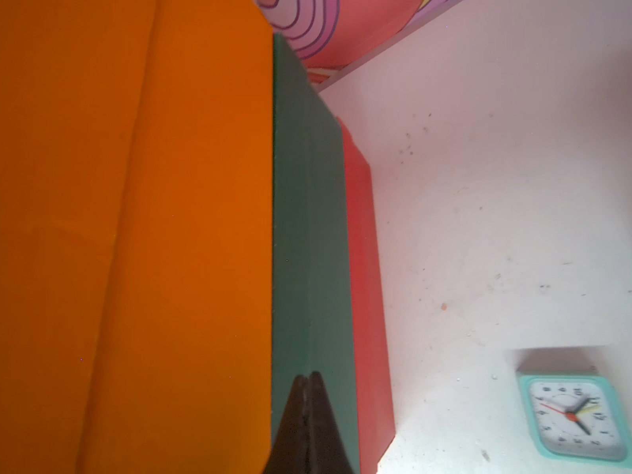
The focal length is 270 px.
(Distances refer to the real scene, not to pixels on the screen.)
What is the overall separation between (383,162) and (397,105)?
0.290 feet

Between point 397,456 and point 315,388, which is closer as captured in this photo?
point 315,388

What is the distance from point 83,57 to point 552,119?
1.354ft

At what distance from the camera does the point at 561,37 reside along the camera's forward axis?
1.047ft

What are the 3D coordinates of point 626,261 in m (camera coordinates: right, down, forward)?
(0.287, 0.021, 0.249)

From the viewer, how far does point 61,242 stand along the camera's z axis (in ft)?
0.231

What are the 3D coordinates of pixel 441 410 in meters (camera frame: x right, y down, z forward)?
(0.138, 0.178, 0.293)

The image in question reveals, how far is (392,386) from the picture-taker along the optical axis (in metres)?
0.323

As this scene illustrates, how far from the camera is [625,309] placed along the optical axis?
0.243 meters

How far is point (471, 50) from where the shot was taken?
371 millimetres

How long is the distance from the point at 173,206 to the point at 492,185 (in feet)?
1.137

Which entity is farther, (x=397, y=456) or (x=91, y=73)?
(x=397, y=456)

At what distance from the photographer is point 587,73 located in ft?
0.978

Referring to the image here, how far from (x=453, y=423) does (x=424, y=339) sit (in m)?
0.081

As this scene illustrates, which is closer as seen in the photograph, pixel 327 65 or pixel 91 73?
pixel 91 73

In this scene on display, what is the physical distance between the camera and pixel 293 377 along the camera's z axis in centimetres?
14.9

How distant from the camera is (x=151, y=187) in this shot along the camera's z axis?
0.300 feet

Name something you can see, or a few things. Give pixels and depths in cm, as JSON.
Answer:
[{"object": "small clock", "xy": [572, 414], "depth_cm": 23.3}]
